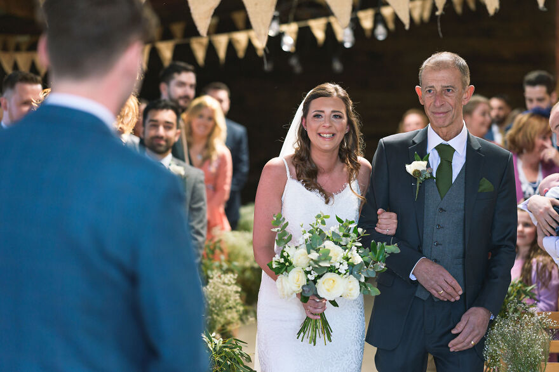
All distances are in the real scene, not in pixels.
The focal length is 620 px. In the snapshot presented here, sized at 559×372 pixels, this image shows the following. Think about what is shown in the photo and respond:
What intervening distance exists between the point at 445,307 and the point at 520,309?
0.89 m

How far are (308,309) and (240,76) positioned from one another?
929 centimetres

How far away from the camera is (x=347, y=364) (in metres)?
3.07

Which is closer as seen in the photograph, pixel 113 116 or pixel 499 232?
pixel 113 116

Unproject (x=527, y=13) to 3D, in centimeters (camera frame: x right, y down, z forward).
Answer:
(439, -305, 1089)

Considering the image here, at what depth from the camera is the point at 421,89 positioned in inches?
110

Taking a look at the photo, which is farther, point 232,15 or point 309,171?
point 232,15

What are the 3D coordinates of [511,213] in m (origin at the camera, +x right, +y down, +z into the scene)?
(1.02, 0.12, 2.69)

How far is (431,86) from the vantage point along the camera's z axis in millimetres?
2723

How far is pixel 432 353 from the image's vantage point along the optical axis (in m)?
2.65

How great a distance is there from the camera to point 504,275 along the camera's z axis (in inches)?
104

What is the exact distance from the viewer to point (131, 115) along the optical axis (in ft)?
10.2

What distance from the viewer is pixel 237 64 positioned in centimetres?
1161

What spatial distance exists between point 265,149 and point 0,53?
17.3ft

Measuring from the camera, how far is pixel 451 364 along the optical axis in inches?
104

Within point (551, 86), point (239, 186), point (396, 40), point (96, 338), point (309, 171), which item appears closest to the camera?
point (96, 338)

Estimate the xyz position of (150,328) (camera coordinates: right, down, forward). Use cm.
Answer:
(-23, 26, 110)

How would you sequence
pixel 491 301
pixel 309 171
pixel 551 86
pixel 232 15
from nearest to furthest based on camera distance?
1. pixel 491 301
2. pixel 309 171
3. pixel 551 86
4. pixel 232 15

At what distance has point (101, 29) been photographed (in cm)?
113

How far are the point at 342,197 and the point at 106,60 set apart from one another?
84.5 inches

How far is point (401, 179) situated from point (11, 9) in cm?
656

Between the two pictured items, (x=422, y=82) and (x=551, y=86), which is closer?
(x=422, y=82)

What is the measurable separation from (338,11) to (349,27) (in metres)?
5.11
